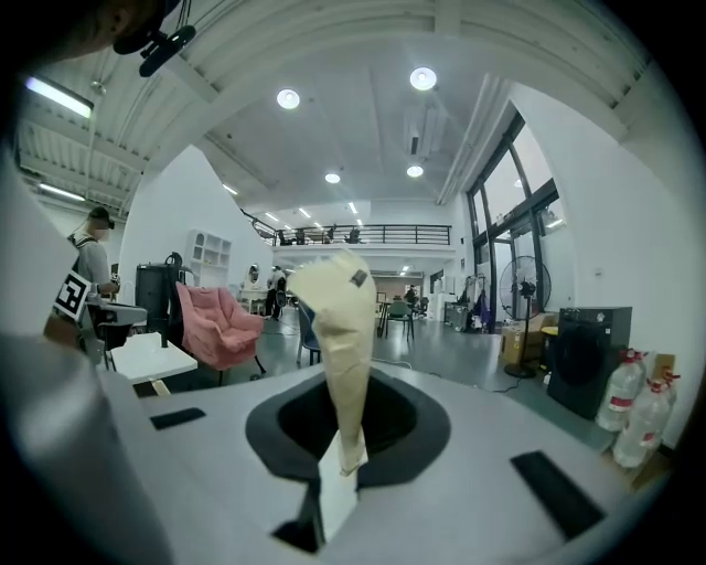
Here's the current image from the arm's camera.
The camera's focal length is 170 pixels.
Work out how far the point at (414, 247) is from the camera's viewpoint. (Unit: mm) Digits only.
5556
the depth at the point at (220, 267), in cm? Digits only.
305.6
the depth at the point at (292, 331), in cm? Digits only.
321.8
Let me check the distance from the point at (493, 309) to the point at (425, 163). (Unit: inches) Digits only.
191.5
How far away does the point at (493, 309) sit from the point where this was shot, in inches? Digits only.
128.1
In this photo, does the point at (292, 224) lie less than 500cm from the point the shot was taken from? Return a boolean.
False
